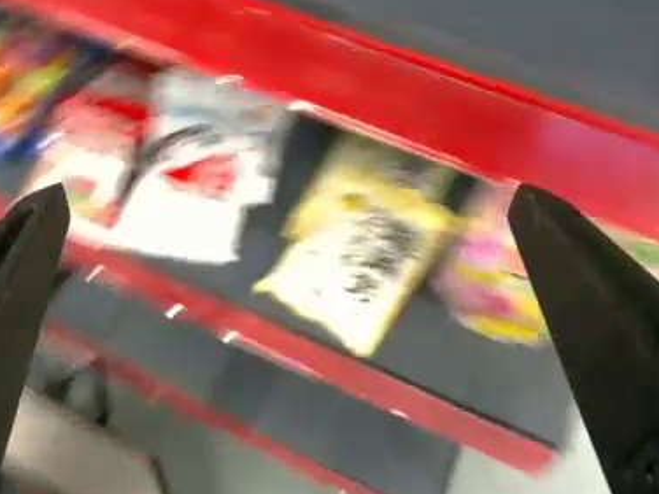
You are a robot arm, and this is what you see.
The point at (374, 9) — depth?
about 25cm
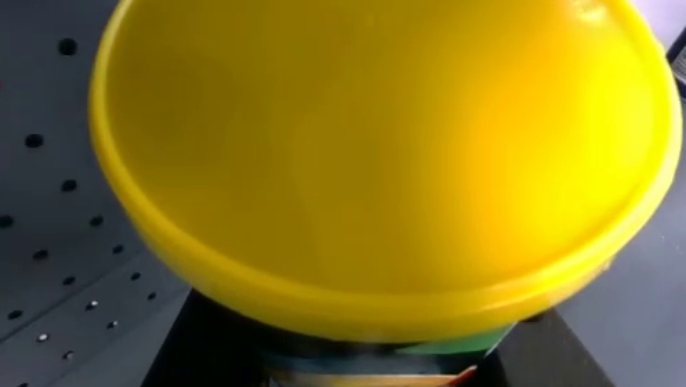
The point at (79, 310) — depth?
about 22cm
